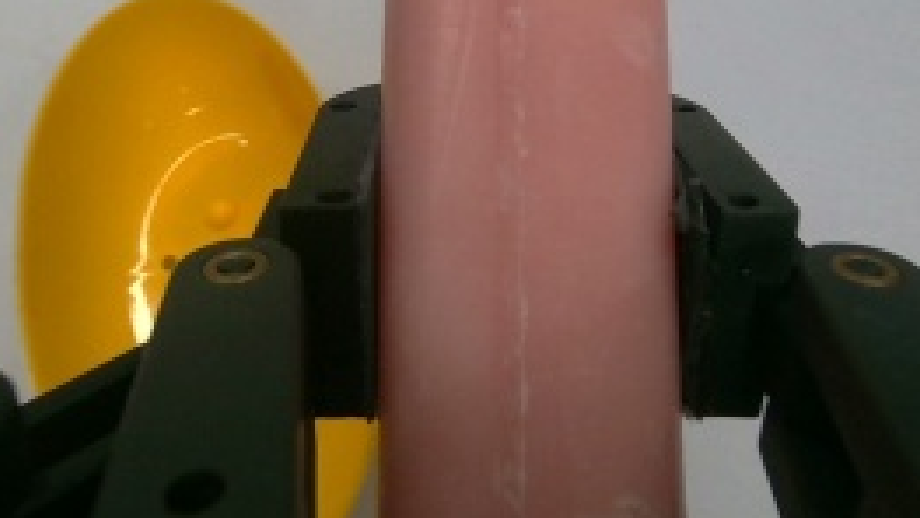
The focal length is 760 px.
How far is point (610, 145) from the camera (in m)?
0.08
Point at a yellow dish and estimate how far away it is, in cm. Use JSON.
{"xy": [183, 103], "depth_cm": 18.6}
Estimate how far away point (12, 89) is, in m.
0.23
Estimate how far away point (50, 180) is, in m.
0.16
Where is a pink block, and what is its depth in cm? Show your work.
Pixel: (526, 180)
Edges: (383, 229), (669, 229)
Span in pixels = 669 − 383 = 286 px
Real span ≈ 3.2 cm
Distance from the camera = focal length × real span / span in pixels = 760 × 3.2 / 286 = 8.5 cm
